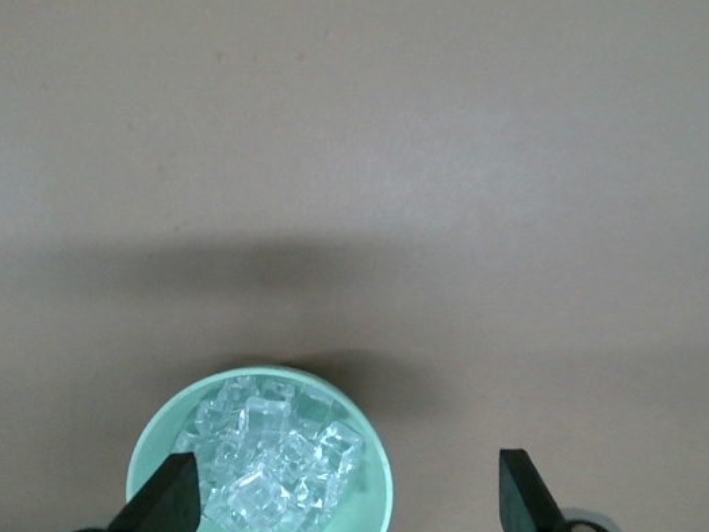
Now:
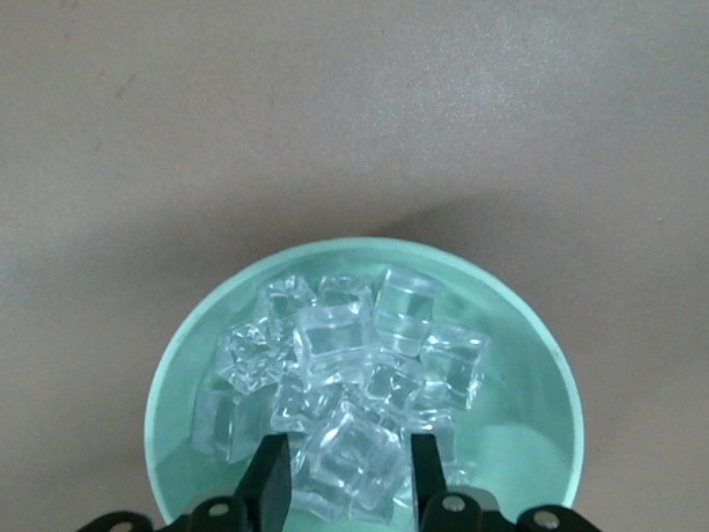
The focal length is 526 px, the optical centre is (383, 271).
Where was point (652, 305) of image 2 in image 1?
[468, 444]
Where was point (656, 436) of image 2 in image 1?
[454, 531]
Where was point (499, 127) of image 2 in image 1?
[399, 314]
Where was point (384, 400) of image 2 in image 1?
[285, 465]
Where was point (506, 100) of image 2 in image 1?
[407, 300]
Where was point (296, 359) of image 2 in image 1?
[238, 428]
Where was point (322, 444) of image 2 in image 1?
[240, 485]
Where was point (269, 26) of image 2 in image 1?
[278, 219]
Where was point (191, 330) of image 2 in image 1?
[182, 398]
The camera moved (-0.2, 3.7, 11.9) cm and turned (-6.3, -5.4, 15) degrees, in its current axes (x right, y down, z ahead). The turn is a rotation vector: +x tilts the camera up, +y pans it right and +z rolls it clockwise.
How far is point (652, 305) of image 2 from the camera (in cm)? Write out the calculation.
Same point in image 1: (468, 444)
Lens distortion: small
Without the rotation = (468, 444) rotated by (6.3, 5.4, -15) degrees = (551, 352)
Disparity in x = 551 - 652 = -101 px
Pixels from centre = 551 - 383 = 168 px
Depth = (focal length · move right - pixels from centre · move ahead) / disparity = (526 · (-0.2) - 168 · 11.9) / (-101) = (-105.2 - 1999.2) / (-101) = -2104.4 / (-101) = 20.8 cm
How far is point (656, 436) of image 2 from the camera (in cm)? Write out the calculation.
Same point in image 1: (454, 531)
Lens distortion: small
Without the rotation = (454, 531) rotated by (6.3, 5.4, -15) degrees = (557, 436)
Disparity in x = 557 - 656 = -99 px
Pixels from centre = 557 - 383 = 174 px
Depth = (focal length · move right - pixels from centre · move ahead) / disparity = (526 · (-0.2) - 174 · 11.9) / (-99) = (-105.2 - 2070.6) / (-99) = -2175.8 / (-99) = 22.0 cm
